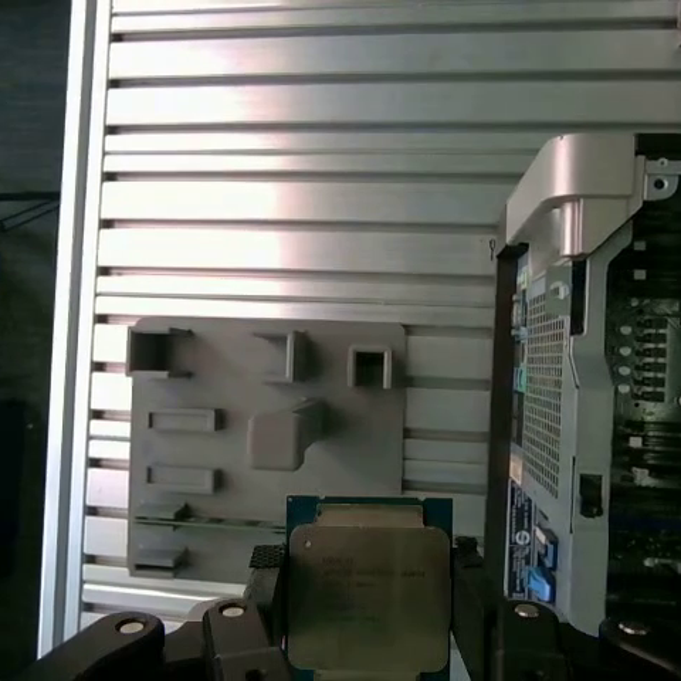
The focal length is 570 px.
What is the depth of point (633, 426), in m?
0.392
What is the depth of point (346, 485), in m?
0.433
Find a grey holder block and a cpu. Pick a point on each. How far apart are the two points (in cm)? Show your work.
Grey holder block: at (266, 427), depth ≈ 29.9 cm
Cpu: at (358, 595), depth ≈ 14.7 cm
Gap in the image plane ≈ 4.8 cm
Depth gap = 29.9 - 14.7 = 15.2 cm
Straight-line distance = sqrt(gap in the image plane^2 + depth gap^2) = sqrt(4.8^2 + 15.2^2) = 15.9 cm
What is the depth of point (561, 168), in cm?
26.4
